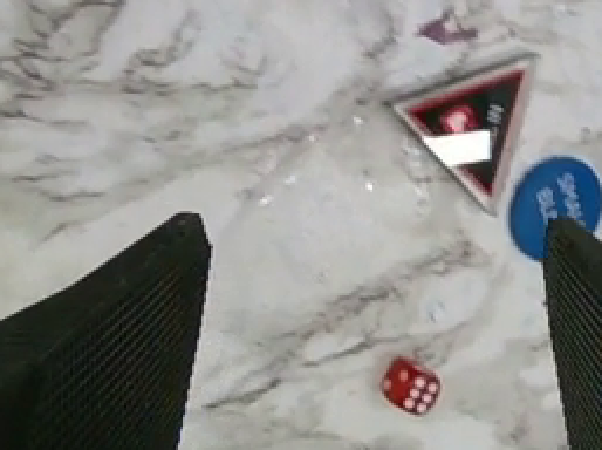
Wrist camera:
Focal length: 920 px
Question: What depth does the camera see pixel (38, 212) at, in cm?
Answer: 32.5cm

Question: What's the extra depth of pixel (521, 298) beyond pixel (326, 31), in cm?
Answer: 7.0cm

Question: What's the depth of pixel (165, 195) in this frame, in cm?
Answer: 33.9cm

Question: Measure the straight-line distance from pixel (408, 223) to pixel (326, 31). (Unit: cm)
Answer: 8.8cm

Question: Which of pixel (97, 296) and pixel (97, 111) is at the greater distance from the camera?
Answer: Pixel (97, 111)

